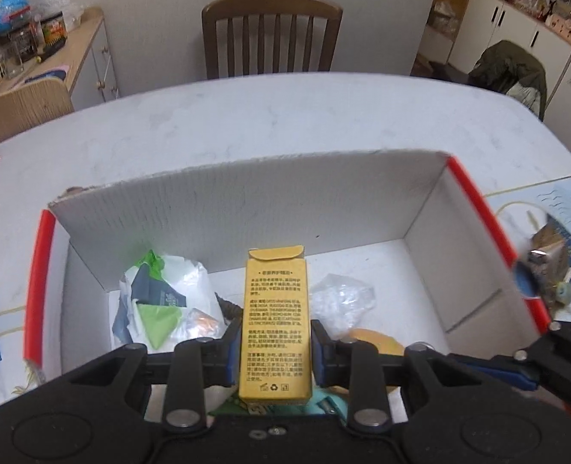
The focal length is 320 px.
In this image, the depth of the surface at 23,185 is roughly 28.8 cm.
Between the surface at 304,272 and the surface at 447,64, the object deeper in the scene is the surface at 447,64.
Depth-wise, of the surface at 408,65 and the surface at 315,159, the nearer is the surface at 315,159.
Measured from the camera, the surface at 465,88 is 55.4 cm away.
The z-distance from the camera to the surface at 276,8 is 79.9 cm.
